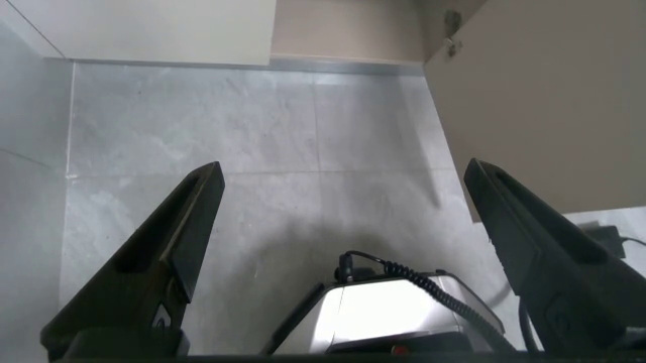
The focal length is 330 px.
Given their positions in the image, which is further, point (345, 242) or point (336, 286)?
point (345, 242)

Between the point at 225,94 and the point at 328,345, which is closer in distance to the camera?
the point at 328,345

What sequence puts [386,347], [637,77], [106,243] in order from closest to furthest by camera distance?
1. [637,77]
2. [386,347]
3. [106,243]

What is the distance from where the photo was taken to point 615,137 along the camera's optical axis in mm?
438

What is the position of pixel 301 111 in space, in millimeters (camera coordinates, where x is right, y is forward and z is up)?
(-49, 825, 185)

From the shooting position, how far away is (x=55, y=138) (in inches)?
25.68

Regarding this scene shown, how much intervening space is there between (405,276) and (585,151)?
0.33 meters

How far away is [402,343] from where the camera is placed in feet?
1.76

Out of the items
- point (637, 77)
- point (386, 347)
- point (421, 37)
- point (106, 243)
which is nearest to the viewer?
point (637, 77)

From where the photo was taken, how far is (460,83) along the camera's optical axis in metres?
0.68

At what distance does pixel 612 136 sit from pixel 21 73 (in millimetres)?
919

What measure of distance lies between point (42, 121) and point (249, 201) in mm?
417

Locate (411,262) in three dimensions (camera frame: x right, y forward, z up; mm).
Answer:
(223, 815, -190)

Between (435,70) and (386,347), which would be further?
(435,70)

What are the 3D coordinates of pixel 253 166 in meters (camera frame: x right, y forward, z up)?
(-0.157, 0.775, 0.044)

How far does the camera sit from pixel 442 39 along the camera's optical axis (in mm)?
712

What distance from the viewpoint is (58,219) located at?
643mm

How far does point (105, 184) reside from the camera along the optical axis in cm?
69.3

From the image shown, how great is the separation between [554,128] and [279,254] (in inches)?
22.69

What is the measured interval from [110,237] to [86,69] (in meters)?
0.37

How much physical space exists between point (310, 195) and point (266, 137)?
0.17 metres

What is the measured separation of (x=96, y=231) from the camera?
26.48 inches

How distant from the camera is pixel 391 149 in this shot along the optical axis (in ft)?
2.82
